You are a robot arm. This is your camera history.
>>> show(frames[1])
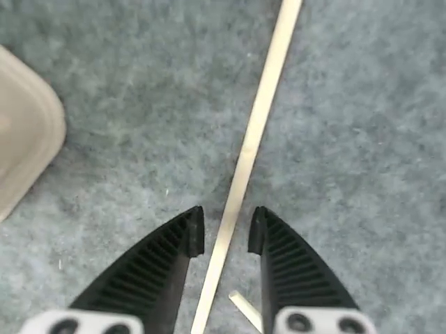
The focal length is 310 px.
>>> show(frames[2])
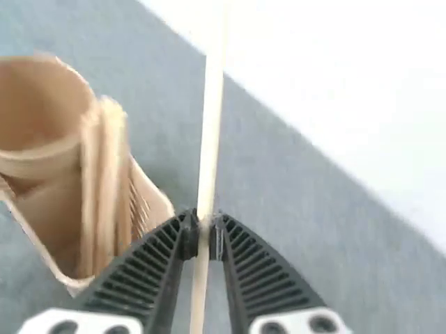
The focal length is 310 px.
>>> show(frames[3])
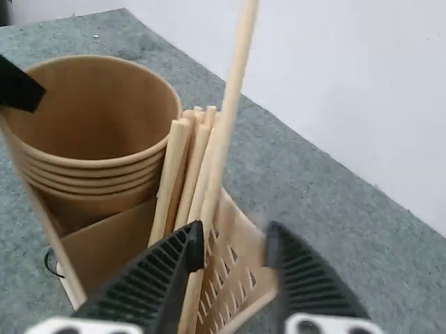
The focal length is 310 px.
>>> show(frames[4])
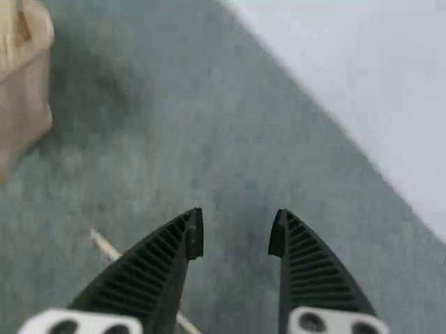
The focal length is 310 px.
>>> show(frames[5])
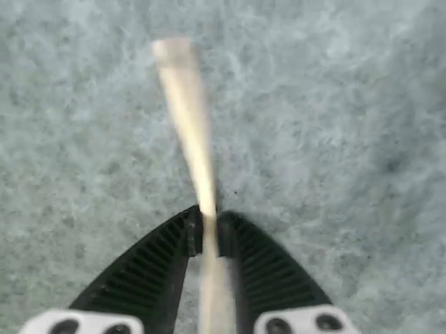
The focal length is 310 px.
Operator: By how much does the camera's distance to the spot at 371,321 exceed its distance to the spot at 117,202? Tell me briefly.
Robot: 2.2 cm.
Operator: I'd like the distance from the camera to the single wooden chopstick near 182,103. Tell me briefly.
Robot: Estimated at 10.0 cm.
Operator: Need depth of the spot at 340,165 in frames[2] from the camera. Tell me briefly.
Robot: Roughly 50.3 cm.
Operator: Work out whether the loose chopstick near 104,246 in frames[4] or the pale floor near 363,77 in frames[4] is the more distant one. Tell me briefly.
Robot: Farther: the pale floor
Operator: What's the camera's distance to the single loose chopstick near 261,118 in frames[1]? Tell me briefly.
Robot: The camera is 13.2 cm from the single loose chopstick near 261,118 in frames[1].
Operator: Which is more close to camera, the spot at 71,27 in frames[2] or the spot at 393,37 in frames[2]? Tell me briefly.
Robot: The spot at 393,37 in frames[2] is nearer.
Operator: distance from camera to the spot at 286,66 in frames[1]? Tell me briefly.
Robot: 12.5 cm or so.
